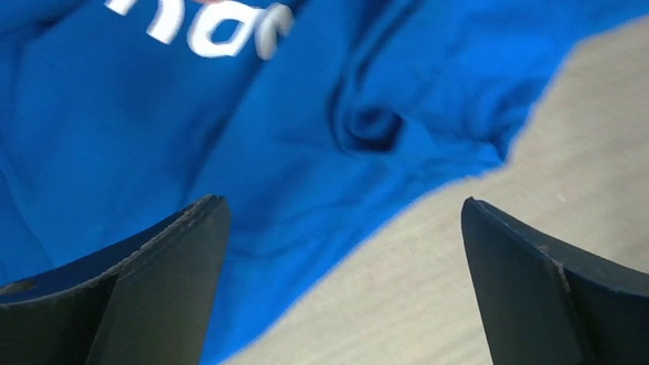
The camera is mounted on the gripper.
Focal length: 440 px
**gripper axis vs the royal blue t-shirt seen at 320,104: inside 40 millimetres? True or false?**
true

**Would the gripper still be short of the royal blue t-shirt seen at 320,104 after advancing 200 millimetres in the direction it points? True or false?**
false

